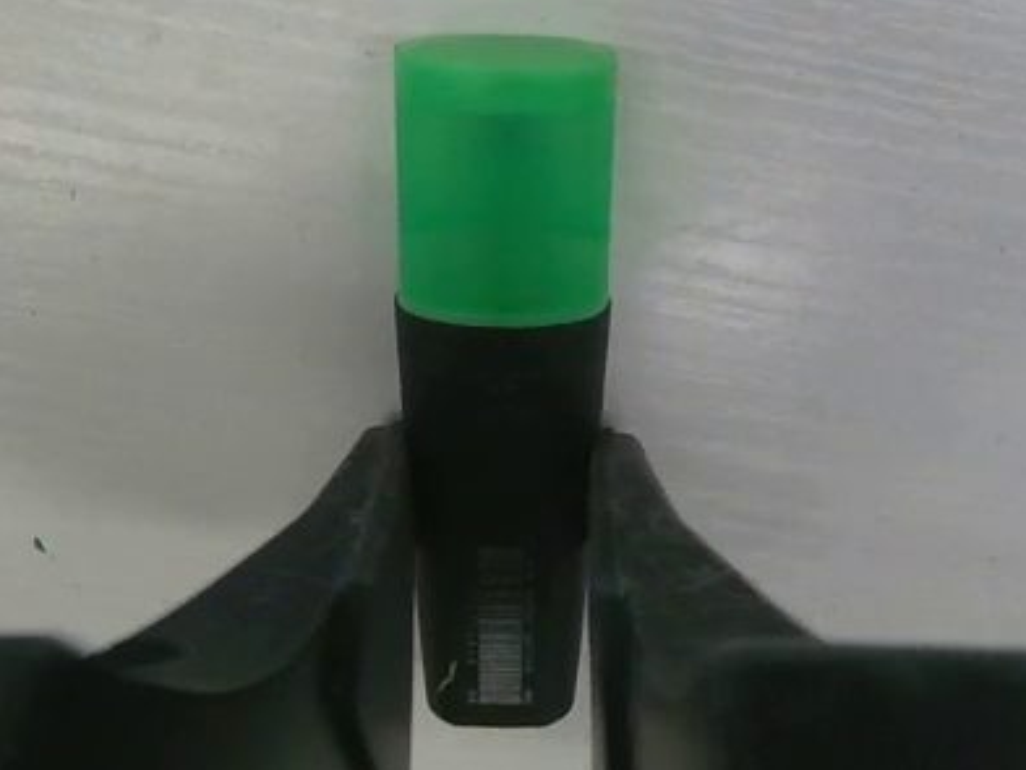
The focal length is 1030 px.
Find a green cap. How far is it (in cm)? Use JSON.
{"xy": [502, 116], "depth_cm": 11.4}
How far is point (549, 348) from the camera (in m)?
0.127
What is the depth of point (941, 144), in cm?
13.2
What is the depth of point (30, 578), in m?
0.157
